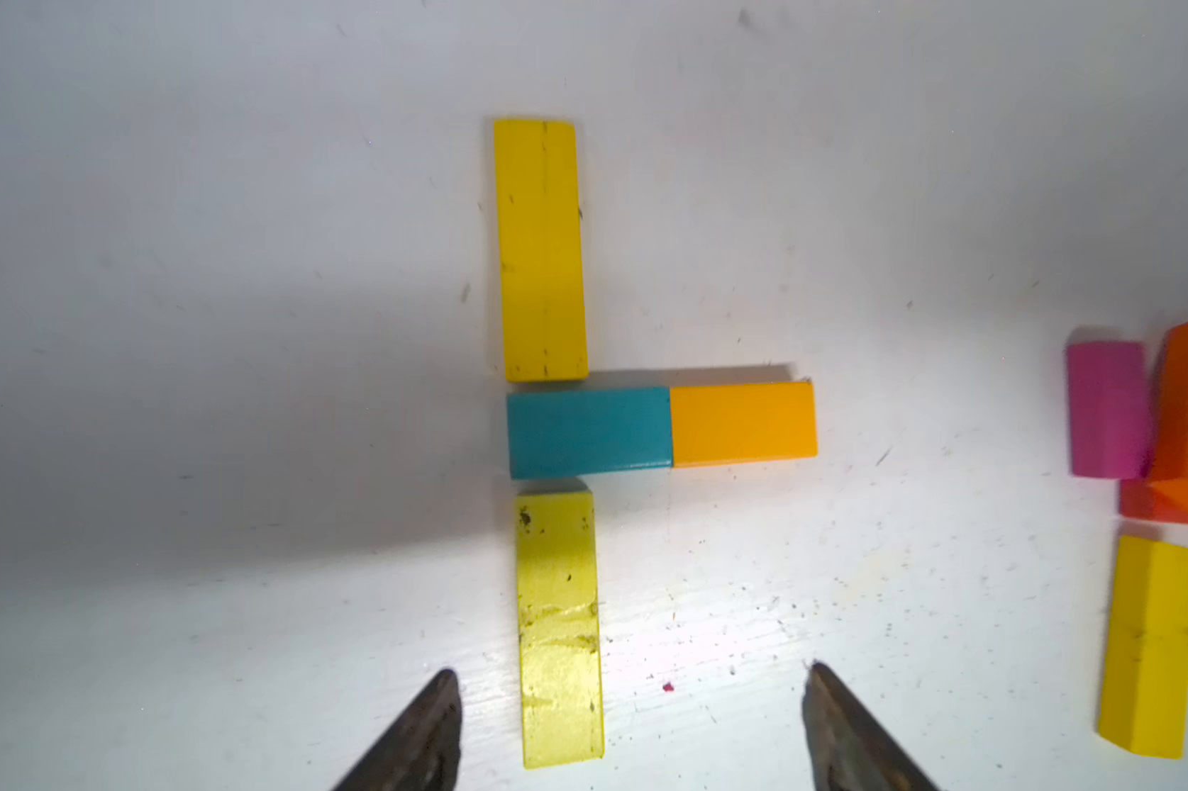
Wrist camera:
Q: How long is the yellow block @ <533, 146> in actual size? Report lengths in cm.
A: approx. 8.9 cm
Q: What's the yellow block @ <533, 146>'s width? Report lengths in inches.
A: approx. 1.1 in
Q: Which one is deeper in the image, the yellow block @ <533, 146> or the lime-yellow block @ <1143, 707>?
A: the lime-yellow block
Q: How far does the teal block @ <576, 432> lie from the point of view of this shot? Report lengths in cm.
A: approx. 17.2 cm
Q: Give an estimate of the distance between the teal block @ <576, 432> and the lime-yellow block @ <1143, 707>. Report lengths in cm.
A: approx. 28.0 cm
